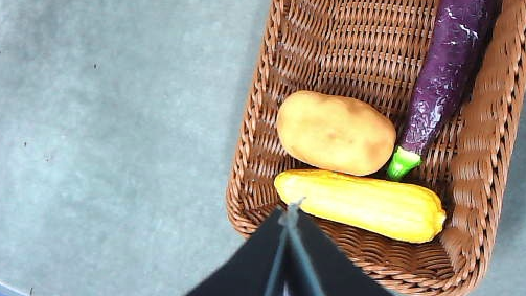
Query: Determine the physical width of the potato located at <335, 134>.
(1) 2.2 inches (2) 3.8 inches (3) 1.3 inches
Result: (1)
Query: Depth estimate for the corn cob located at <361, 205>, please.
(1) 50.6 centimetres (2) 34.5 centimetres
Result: (2)
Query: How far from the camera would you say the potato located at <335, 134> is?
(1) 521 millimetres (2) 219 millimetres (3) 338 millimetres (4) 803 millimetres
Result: (3)
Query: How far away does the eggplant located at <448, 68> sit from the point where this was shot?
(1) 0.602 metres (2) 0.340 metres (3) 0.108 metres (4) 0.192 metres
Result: (2)
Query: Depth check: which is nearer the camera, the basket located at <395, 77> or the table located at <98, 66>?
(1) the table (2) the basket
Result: (2)
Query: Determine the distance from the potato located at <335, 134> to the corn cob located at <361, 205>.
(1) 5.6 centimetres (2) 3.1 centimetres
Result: (1)
